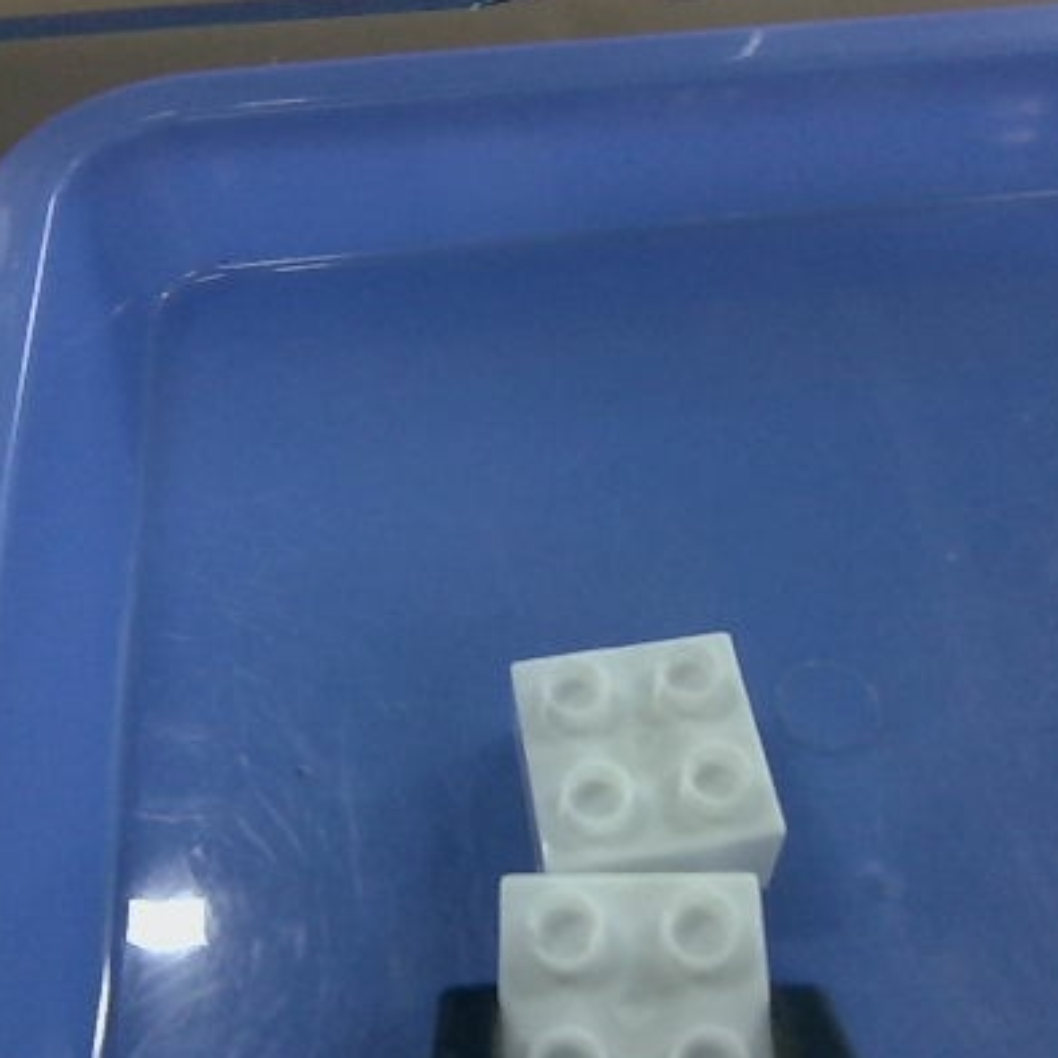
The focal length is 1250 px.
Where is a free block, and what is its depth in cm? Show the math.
Position in the image: (643, 755)
Edge pixels: (529, 787), (763, 753)
Apparent size = sqrt((763 - 529)^2 + (787 - 753)^2) = 236 px
Physical size ≈ 3.2 cm
Distance = focal length * physical size / apparent size = 1250 * 3.2 / 236 = 16.9 cm
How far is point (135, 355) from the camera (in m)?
0.238
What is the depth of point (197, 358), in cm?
24.0
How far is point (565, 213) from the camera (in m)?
0.255
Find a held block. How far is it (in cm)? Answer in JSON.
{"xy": [637, 1019], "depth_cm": 14.4}
